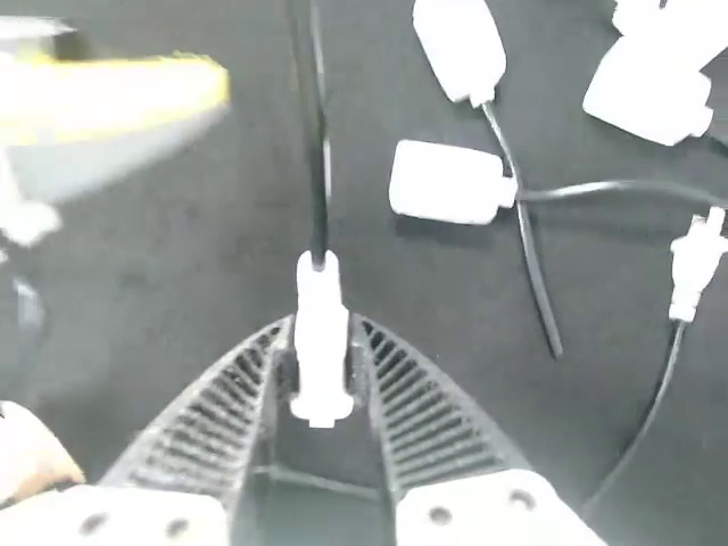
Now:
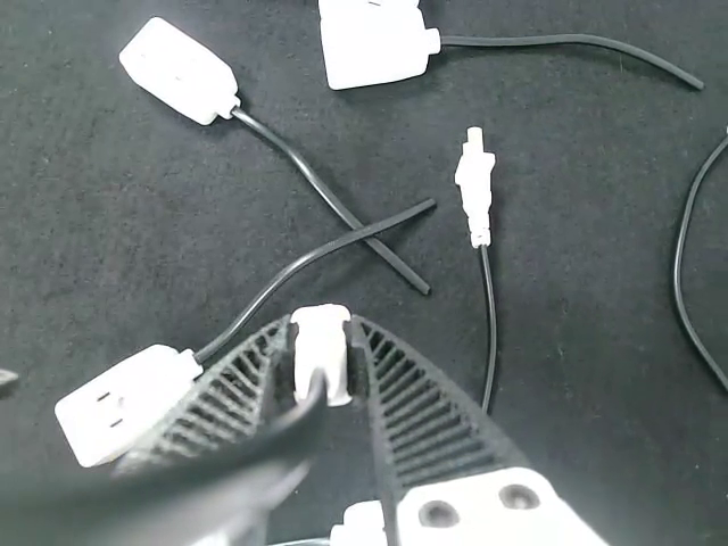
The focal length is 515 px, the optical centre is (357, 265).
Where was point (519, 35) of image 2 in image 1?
out of view
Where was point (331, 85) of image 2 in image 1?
[584, 109]
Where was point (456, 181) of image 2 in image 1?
[671, 248]
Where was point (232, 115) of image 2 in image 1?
[481, 109]
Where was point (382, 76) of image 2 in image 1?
[638, 123]
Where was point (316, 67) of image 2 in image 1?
[574, 89]
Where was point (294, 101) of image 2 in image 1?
[541, 115]
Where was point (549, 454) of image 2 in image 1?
[670, 524]
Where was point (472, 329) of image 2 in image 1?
[640, 390]
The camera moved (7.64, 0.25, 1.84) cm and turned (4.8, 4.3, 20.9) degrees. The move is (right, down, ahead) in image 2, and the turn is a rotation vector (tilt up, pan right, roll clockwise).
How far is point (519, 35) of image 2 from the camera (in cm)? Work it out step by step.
Same point in image 1: out of view, so can't triangulate
Depth ≈ 26.0 cm
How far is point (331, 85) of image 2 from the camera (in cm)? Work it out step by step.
Same point in image 1: (584, 109)
Lens distortion: small
With the camera's turn undone = (584, 109) rotated by (-4.8, -4.3, -20.9) degrees = (476, 98)
Shift in x = 476 − 331 = 145 px
Pixels from centre = 476 − 357 = 119 px
Depth = (focal length × move right − pixels from centre × move ahead) / shift = (515 × 7.64 − 119 × 1.84) / 145 = (3934.6 − 218.96) / 145 = 3715.64 / 145 = 25.6 cm
